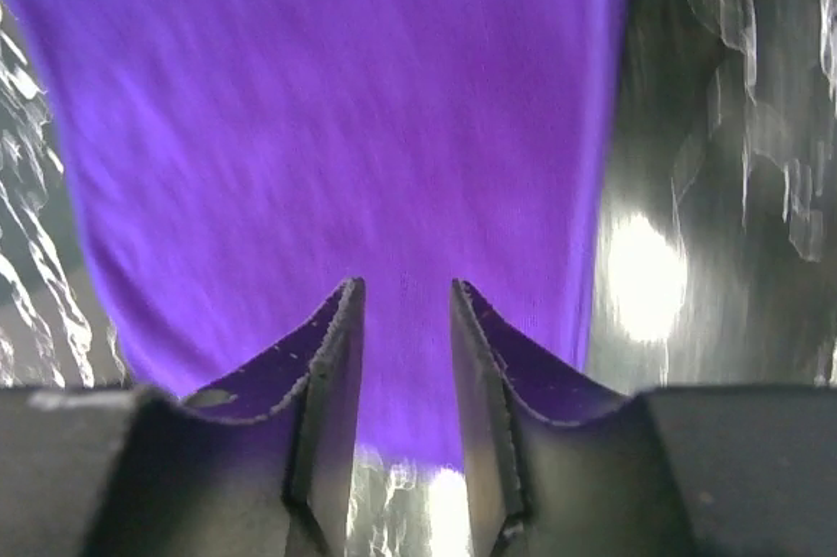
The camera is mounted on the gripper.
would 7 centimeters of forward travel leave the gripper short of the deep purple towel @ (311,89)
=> yes
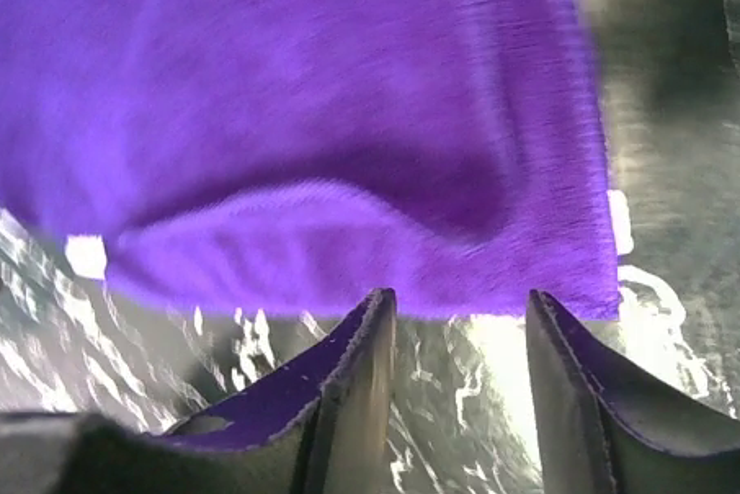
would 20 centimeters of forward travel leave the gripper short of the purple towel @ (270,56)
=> no
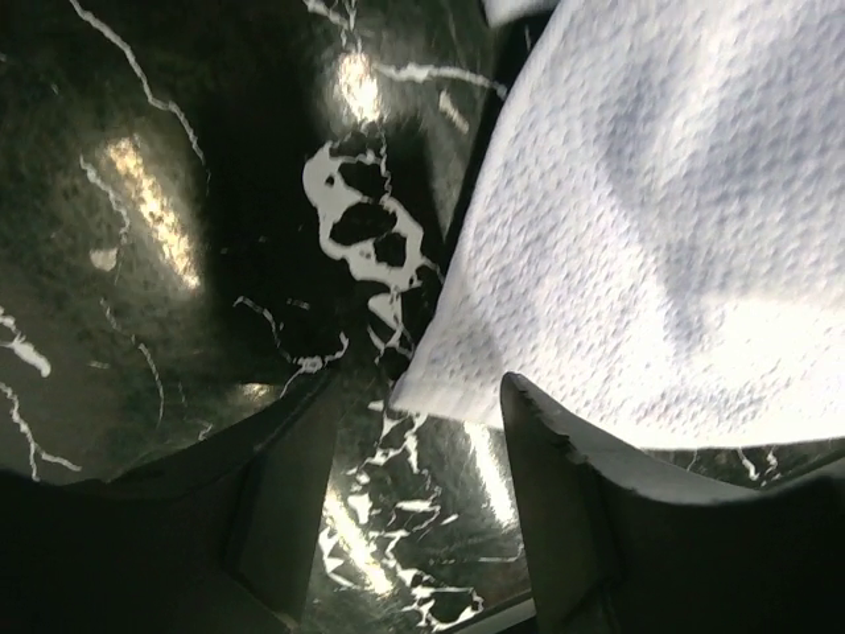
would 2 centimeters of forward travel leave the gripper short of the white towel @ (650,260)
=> yes
